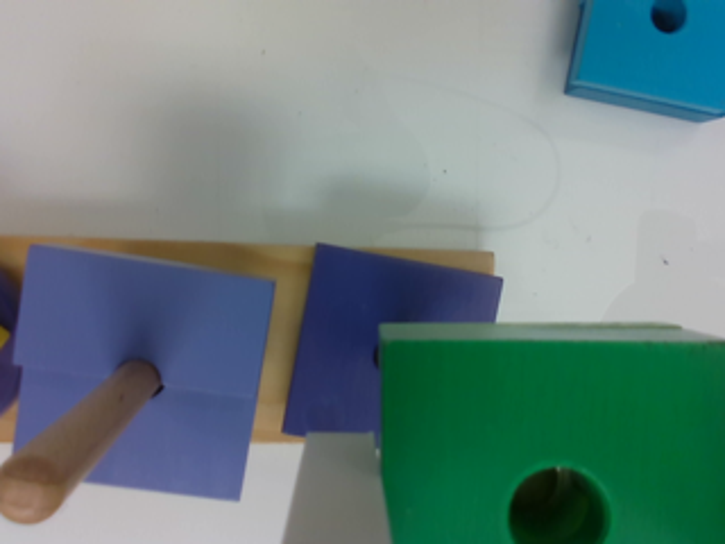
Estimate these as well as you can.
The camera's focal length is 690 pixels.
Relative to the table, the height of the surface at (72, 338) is 9.1 cm.
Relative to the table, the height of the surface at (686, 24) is 2.5 cm.
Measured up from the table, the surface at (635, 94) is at 2.0 cm.
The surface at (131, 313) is 9.0 cm above the table.
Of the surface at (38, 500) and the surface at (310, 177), the surface at (38, 500) is higher.
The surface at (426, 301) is 3.4 cm above the table.
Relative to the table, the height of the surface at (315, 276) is 3.2 cm.
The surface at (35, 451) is 17.6 cm above the table.
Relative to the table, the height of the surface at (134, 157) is 0.0 cm.
